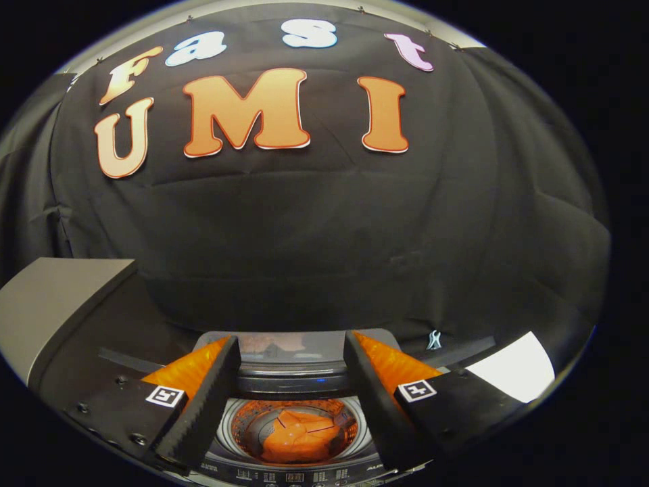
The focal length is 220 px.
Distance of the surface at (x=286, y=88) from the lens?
462 mm
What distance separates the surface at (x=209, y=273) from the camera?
672 mm
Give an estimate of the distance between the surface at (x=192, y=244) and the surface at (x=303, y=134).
526 mm
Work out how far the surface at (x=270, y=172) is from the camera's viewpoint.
573 mm
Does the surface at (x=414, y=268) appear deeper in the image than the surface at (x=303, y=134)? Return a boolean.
true
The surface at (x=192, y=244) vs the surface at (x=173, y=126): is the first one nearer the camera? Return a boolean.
false
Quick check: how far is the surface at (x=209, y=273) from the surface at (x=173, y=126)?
585 mm
